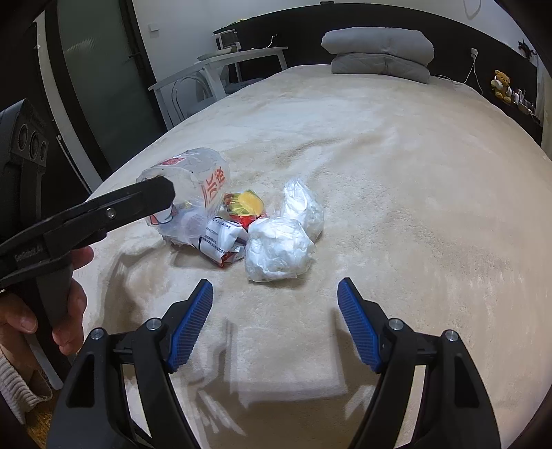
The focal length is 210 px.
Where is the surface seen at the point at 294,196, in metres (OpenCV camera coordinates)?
(0.019, -0.030, 0.191)

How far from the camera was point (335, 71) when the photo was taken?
100.4 cm

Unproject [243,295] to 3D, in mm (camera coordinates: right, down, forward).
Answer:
(-25, 56, 170)

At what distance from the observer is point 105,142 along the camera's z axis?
96.4 cm

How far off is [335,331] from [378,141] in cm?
28.9

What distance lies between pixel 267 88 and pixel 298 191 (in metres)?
0.849

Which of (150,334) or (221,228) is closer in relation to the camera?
(150,334)

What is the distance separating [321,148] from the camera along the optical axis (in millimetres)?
290

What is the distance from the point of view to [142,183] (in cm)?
9.6

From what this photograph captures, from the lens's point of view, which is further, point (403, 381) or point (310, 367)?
point (310, 367)

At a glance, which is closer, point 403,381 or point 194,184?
point 403,381

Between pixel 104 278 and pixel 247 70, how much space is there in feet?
6.855

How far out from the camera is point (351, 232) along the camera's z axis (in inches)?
7.50

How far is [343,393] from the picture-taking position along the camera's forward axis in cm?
10.5

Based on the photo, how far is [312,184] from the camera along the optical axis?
0.248 meters

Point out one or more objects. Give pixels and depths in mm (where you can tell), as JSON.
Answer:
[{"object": "printed wrapper", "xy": [221, 242], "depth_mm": 179}, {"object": "dark door", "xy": [100, 76]}, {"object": "white bag", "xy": [279, 249], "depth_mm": 150}, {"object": "clear bag", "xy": [200, 183]}]

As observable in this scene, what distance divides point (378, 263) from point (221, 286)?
0.138 metres

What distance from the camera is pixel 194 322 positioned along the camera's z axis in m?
0.087
